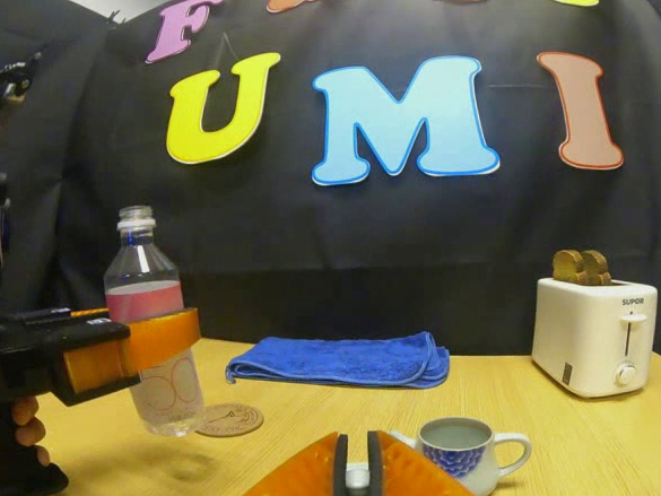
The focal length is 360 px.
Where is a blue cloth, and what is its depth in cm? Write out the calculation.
Position in the image: (368, 363)
Edges: (232, 359), (449, 359)
Size in the image = 449 − 232 = 217 px
Actual size ≈ 35.2 cm
Depth = focal length × actual size / size in the image = 360 × 35.2 / 217 = 58.4 cm
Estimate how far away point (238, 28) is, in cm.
70.7
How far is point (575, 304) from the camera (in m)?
0.407
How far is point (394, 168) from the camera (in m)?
0.639
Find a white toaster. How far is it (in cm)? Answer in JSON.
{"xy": [594, 318], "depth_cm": 37.0}
